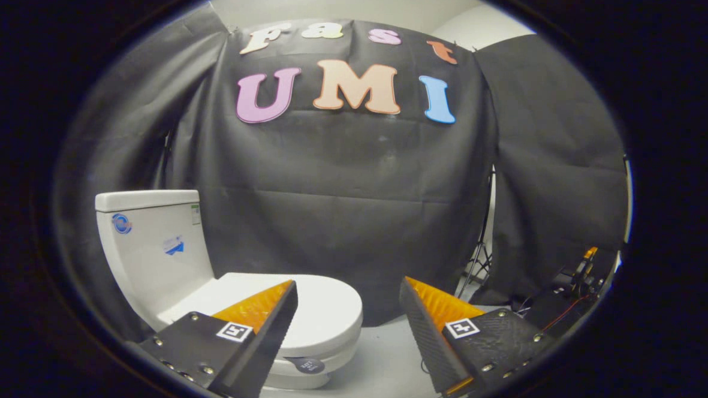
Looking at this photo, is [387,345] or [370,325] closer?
[387,345]

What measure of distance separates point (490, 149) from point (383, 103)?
586 millimetres

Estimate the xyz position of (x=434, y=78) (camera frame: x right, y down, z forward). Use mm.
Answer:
(414, -711, 762)

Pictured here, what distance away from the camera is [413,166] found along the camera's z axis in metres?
0.755

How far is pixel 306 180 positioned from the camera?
72.0 centimetres

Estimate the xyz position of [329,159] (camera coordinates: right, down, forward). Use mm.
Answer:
(-93, -173, 733)

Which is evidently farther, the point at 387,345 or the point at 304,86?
the point at 304,86

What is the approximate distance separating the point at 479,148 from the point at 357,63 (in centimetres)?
74.0

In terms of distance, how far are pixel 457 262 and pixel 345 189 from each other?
676 mm

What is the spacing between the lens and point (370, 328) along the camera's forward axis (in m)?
0.716

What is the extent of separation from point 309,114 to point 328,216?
0.478 metres

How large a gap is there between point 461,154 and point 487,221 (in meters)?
0.428

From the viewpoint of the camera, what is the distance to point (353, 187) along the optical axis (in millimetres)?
732

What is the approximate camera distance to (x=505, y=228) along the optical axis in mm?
736

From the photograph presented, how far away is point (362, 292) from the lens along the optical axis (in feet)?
2.447

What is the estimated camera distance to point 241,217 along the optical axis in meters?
0.712

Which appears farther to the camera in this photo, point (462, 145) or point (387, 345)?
point (462, 145)

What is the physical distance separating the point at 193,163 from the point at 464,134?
1233mm

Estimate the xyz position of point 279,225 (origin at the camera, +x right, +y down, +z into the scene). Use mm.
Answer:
(-289, 116, 715)

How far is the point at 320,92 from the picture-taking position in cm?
71.4

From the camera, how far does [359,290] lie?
2.442 ft
